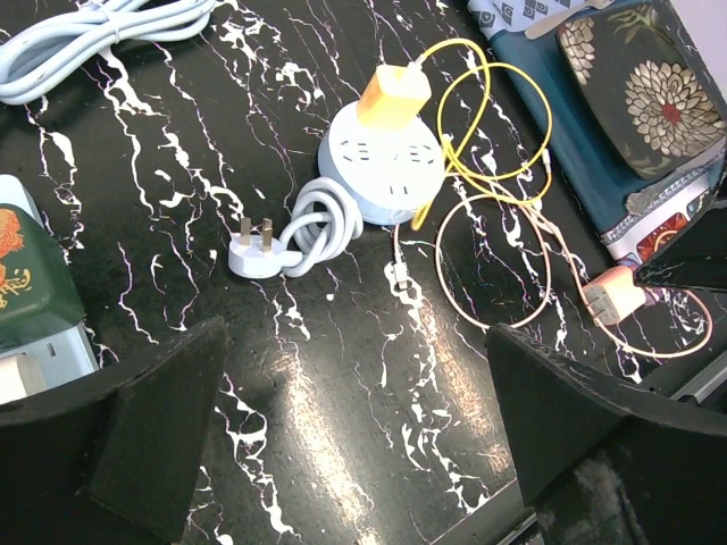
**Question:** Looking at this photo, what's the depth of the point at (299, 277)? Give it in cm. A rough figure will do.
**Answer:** 33 cm.

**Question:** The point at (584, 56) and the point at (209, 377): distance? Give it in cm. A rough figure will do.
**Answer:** 54 cm.

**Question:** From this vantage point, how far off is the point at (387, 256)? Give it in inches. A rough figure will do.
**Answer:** 14 in.

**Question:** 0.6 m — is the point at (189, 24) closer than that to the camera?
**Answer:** Yes.

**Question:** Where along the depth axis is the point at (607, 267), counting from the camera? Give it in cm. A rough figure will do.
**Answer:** 45 cm.

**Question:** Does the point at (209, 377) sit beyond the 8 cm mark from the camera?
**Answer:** Yes.

